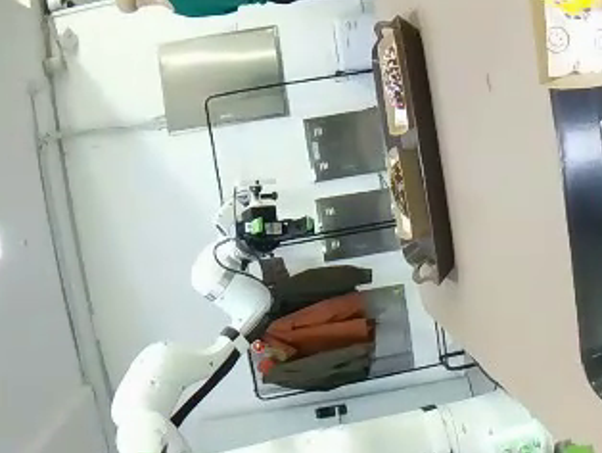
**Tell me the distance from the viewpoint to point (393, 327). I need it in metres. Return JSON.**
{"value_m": 4.51}

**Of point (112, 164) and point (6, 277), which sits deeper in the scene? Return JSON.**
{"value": "point (112, 164)"}

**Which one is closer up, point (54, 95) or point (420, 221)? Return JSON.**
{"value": "point (420, 221)"}

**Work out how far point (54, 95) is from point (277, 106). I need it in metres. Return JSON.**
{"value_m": 1.56}

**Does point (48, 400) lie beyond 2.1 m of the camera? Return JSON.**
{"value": true}

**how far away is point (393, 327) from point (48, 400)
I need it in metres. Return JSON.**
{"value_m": 2.23}

